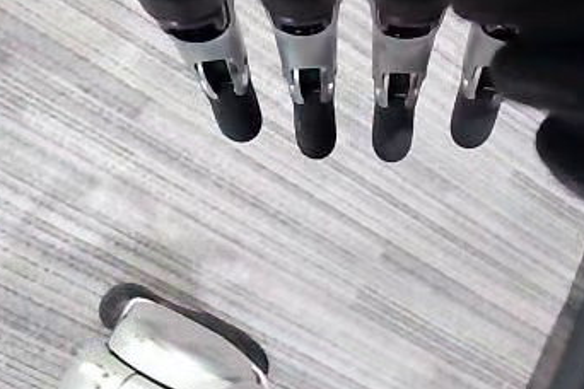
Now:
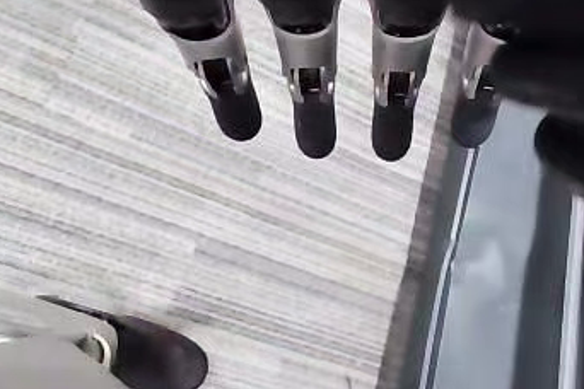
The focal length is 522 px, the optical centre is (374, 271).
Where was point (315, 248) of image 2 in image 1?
[483, 269]
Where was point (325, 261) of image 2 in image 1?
[490, 284]
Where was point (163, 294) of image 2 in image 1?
[349, 290]
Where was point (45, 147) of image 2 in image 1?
[277, 142]
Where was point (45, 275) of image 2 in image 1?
[261, 256]
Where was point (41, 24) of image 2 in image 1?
hidden
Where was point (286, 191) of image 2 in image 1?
[467, 211]
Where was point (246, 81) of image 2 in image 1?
on the gripper
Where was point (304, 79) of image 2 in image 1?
on the gripper
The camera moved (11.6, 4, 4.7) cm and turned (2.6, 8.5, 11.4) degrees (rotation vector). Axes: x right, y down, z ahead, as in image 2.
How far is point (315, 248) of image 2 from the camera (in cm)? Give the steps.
Same point in image 1: (483, 269)
Lens distortion: small
With the camera's turn undone = (483, 269) rotated by (-2.6, -8.5, -11.4) degrees = (404, 279)
Parallax in x = 404 - 315 = 89 px
Pixels from centre = 404 - 374 = 30 px
Depth = (focal length * move right - pixels from centre * move ahead) / parallax = (522 * 11.6 - 30 * 4.7) / 89 = (6055.2 - 141) / 89 = 5914.2 / 89 = 66.5 cm
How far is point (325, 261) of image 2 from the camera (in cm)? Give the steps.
Same point in image 1: (490, 284)
Lens distortion: small
With the camera's turn undone = (490, 284) rotated by (-2.6, -8.5, -11.4) degrees = (414, 292)
Parallax in x = 414 - 325 = 89 px
Pixels from centre = 414 - 374 = 40 px
Depth = (focal length * move right - pixels from centre * move ahead) / parallax = (522 * 11.6 - 40 * 4.7) / 89 = (6055.2 - 188) / 89 = 5867.2 / 89 = 65.9 cm
